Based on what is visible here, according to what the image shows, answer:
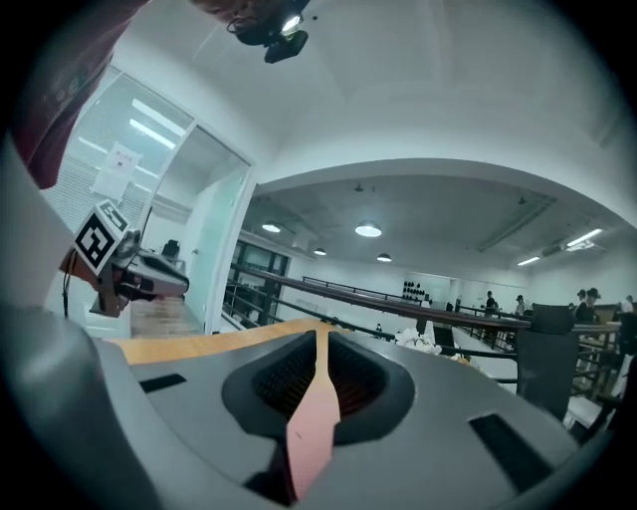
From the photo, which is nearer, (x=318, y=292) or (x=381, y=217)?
(x=318, y=292)

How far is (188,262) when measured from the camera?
2233mm

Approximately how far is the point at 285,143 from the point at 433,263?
18.277 ft

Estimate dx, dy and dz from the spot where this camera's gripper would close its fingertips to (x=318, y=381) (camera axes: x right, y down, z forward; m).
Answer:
(-0.006, 0.295, 0.253)

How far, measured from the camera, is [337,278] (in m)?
6.429

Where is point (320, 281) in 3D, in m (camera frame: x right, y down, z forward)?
(-0.108, 1.000, 6.515)

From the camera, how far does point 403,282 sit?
210.46 inches

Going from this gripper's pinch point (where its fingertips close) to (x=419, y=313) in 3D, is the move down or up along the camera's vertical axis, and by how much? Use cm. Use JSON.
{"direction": "down", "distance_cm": 30.5}

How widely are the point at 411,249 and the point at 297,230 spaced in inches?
163.59

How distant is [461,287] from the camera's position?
446.4 centimetres

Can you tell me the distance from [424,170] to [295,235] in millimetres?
4568

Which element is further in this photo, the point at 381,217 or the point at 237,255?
the point at 237,255

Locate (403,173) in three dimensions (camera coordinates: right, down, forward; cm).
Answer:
(77.2, -81.7, 124.1)

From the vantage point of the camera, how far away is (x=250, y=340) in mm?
497

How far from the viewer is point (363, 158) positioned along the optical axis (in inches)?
50.14

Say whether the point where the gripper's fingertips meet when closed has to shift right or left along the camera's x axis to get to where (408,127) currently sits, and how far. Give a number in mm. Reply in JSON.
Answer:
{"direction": "right", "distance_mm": 861}

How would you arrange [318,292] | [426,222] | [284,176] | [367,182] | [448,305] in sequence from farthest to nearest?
[448,305], [426,222], [367,182], [284,176], [318,292]

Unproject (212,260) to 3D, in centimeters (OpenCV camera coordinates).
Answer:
(-147.9, 2.6, 174.4)

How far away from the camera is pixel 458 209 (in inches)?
108.01

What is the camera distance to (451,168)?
0.968 meters

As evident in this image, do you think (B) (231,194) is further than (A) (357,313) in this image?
No

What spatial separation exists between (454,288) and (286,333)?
6.473 metres

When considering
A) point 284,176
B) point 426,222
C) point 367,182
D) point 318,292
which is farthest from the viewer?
point 426,222

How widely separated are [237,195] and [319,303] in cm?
488.5

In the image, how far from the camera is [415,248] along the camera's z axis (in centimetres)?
483.2

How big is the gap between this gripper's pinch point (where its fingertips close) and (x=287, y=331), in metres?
0.674

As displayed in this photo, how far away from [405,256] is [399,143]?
4646 mm
